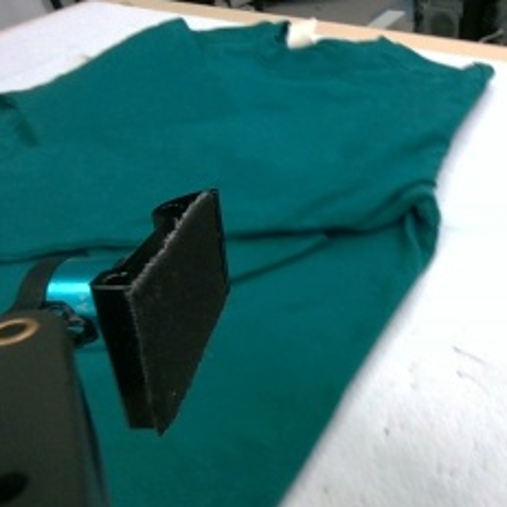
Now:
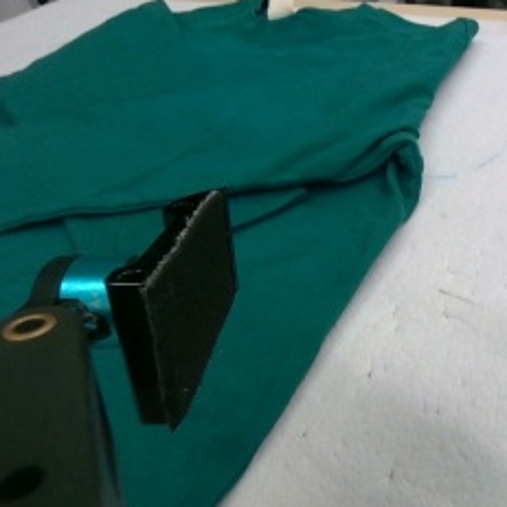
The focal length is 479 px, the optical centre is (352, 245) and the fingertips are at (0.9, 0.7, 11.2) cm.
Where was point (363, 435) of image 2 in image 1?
[380, 493]
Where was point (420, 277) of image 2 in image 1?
[435, 333]
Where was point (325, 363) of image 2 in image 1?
[344, 417]
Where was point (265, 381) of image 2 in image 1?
[288, 433]
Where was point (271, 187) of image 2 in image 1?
[292, 231]
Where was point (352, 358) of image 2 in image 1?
[370, 414]
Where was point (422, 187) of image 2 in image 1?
[438, 239]
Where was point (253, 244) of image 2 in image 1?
[274, 289]
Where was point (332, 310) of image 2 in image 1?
[351, 362]
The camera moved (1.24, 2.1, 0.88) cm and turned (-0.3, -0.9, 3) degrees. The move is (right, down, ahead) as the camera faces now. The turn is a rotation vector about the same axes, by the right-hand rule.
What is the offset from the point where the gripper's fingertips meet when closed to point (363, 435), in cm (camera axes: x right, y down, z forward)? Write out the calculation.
In image 1: (380, 493)
Lens distortion: small
Corrected for the turn = (380, 493) rotated by (0.3, 0.9, -3) degrees = (400, 488)
Shift in y = 488 - 435 = 53 px
Pixels from centre = 488 - 245 = 243 px
Depth = (focal length * move down - pixels from centre * move ahead) / shift = (479 * 2.1 - 243 * 0.88) / 53 = (1005.9 - 213.84) / 53 = 792.06 / 53 = 14.9 cm
Right of the camera = (x - centre x) * depth / focal length = (363 - 352) * 14.9 / 479 = 0.3 cm
Down from the camera = (y - centre y) * depth / focal length = (435 - 245) * 14.9 / 479 = 5.9 cm
From the fingertips = (right, down, depth) - fingertips = (0.3, 5.9, 14.9) - (0.9, 0.7, 11.2) = (-0.6, 5.2, 3.7) cm
Between the fingers? no
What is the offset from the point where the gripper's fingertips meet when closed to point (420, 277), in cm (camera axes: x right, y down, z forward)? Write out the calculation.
In image 1: (435, 333)
Lens distortion: small
Corrected for the turn = (435, 333) rotated by (0.3, 0.9, -3) degrees = (447, 326)
Shift in y = 326 - 277 = 49 px
Pixels from centre = 326 - 245 = 81 px
Depth = (focal length * move down - pixels from centre * move ahead) / shift = (479 * 2.1 - 81 * 0.88) / 49 = (1005.9 - 71.28) / 49 = 934.62 / 49 = 19.1 cm
Right of the camera = (x - centre x) * depth / focal length = (420 - 352) * 19.1 / 479 = 2.7 cm
Down from the camera = (y - centre y) * depth / focal length = (277 - 245) * 19.1 / 479 = 1.3 cm
From the fingertips = (right, down, depth) - fingertips = (2.7, 1.3, 19.1) - (0.9, 0.7, 11.2) = (1.8, 0.6, 7.9) cm
Between the fingers? no
